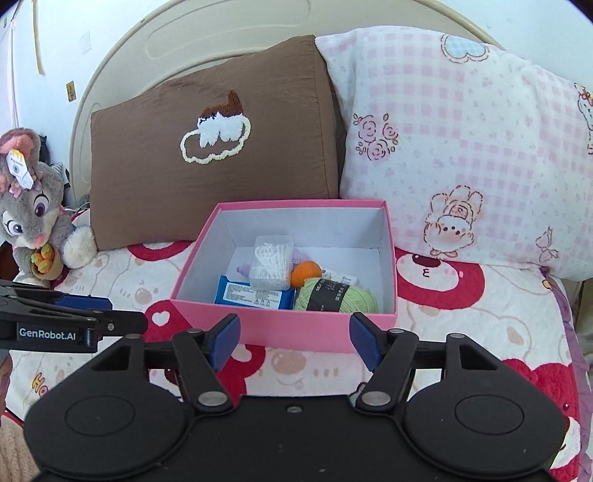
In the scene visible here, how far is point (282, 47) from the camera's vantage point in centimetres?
33.8

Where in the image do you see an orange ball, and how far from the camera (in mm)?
(305, 272), 387 mm

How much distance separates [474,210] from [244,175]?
1.223ft

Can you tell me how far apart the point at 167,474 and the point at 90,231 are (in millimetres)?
694

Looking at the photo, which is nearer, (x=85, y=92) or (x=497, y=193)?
(x=497, y=193)

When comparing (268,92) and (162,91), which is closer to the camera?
(268,92)

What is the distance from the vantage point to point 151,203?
492 mm

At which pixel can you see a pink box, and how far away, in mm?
(259, 326), 325 mm

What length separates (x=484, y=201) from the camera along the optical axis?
34.8 centimetres

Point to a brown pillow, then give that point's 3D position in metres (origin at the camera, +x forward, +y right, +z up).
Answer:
[211,148], at (0.421, -0.137, 0.180)

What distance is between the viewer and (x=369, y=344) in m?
0.10

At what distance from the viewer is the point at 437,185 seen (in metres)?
0.36

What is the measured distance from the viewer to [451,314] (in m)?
0.35

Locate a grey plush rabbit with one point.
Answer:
(33, 219)

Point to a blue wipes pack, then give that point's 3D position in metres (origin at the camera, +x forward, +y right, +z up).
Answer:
(256,294), at (0.392, -0.053, -0.055)

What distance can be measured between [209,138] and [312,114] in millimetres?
174

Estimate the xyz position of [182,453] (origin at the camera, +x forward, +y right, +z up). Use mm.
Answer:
(39, -21, -37)

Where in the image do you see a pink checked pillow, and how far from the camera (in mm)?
[463, 159], 328 mm

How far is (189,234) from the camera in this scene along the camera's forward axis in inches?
20.41

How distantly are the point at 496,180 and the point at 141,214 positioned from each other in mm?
651

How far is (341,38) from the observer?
1.018ft

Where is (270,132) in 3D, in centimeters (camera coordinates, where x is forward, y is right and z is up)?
(38.6, -3.5, 18.7)
